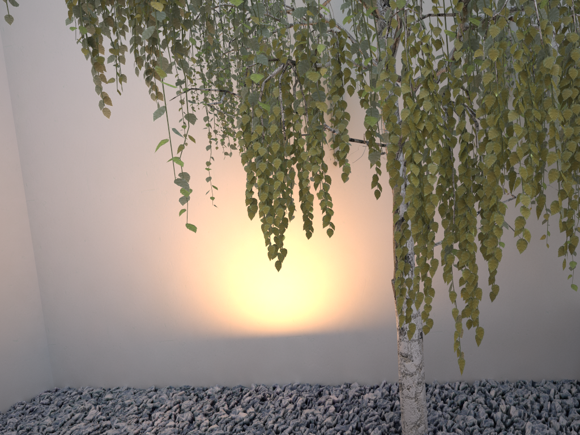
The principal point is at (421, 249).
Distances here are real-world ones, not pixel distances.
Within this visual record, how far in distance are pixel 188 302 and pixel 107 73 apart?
1351 millimetres

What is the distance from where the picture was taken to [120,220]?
273cm

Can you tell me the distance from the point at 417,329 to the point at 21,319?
244cm

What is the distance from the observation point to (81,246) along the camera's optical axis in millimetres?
2794

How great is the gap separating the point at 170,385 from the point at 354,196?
1.58m

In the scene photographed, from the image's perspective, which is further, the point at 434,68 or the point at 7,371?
the point at 7,371

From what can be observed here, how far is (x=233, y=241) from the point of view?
265 cm

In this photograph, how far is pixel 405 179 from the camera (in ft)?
3.57

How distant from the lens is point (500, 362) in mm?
2496

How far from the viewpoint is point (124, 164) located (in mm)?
2691

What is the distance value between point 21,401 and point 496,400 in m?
2.69

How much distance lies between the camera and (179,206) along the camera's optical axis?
2.67 m

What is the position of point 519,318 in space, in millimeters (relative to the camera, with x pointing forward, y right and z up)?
(2454, 497, -355)

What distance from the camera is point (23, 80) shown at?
2724mm

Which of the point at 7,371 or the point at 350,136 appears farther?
the point at 7,371

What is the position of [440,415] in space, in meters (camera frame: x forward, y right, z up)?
(2.17, 0.09, -0.75)

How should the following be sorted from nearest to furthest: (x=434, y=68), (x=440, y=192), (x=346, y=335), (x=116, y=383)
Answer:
(x=440, y=192) < (x=434, y=68) < (x=346, y=335) < (x=116, y=383)

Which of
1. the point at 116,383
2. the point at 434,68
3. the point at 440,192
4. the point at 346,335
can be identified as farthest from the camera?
the point at 116,383

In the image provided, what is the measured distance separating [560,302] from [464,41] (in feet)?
5.41

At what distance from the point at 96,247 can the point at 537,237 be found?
251cm

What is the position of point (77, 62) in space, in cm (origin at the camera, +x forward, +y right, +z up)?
(266, -196, 105)

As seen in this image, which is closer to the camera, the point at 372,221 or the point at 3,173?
the point at 372,221

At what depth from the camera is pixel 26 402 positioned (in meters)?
2.72
